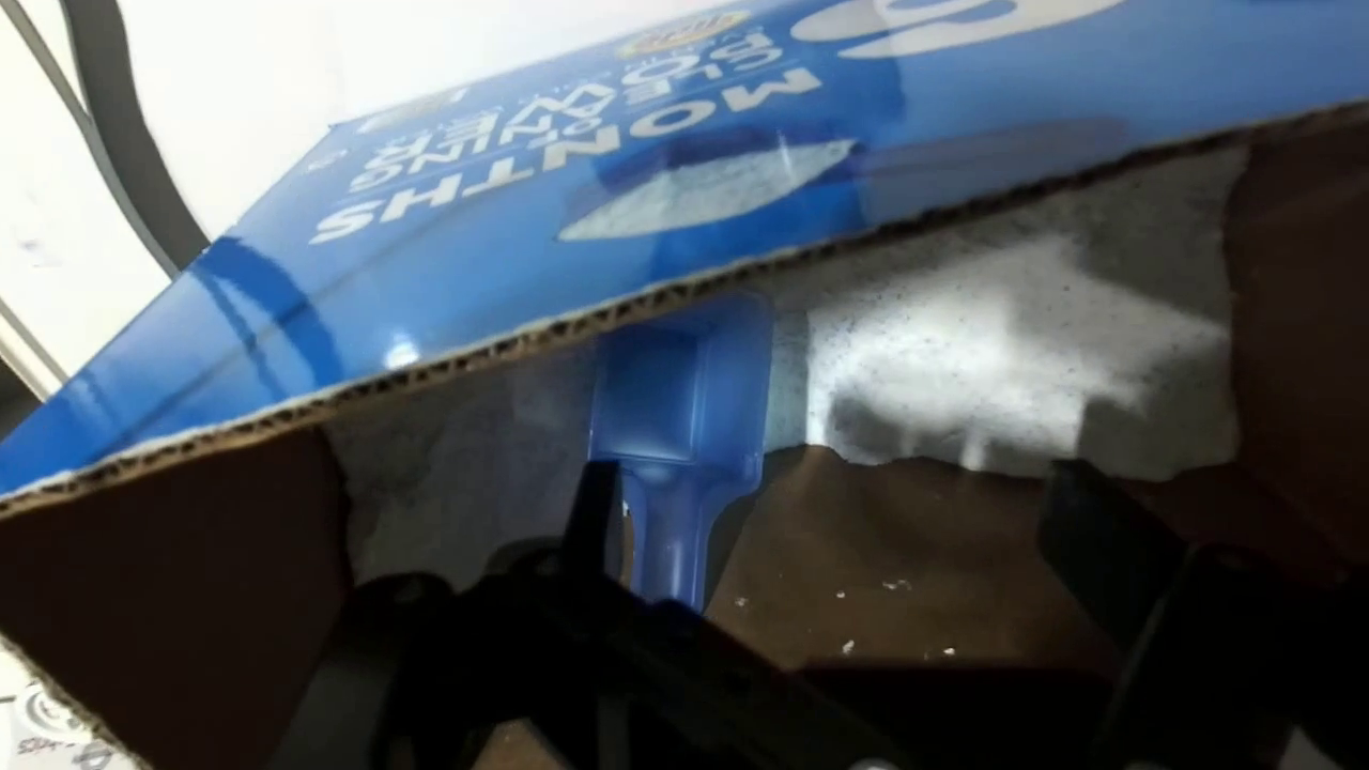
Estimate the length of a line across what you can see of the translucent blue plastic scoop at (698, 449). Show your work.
Physical span ≈ 6.0 cm
Edges: (590, 441), (761, 455)
Span in pixels = sqrt((761 - 590)^2 + (455 - 441)^2) = 172 px
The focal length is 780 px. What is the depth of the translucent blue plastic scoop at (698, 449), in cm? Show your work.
Depth = focal length * physical span / span in pixels = 780 * 6.0 / 172 = 27.2 cm
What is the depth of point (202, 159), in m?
0.32
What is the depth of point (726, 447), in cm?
26.8
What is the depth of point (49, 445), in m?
0.12
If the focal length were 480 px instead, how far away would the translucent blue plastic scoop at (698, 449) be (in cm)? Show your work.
Depth = focal length * physical span / span in pixels = 480 * 6.0 / 172 = 16.7 cm
